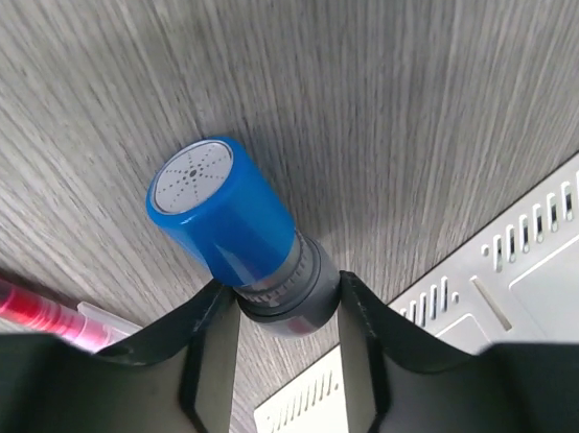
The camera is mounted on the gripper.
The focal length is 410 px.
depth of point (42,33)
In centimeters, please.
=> 8.0 centimeters.
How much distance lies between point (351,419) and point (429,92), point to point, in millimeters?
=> 93 millimeters.
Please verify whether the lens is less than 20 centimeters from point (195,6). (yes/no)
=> Yes.
